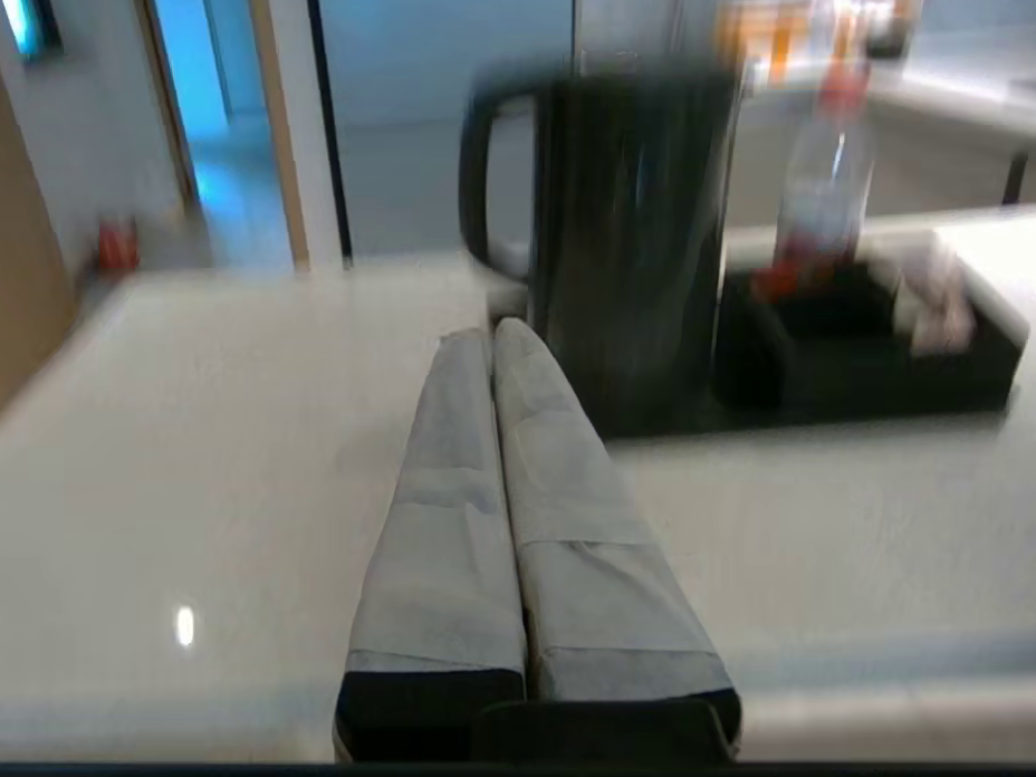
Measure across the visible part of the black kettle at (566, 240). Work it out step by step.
Actual size ≈ 18.7 cm
Edge pixels: (461, 230), (720, 257)
Apparent size = √((720 − 461)² + (257 − 230)²) = 260 px
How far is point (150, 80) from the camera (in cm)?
455.8
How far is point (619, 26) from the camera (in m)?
2.58
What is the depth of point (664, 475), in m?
0.51
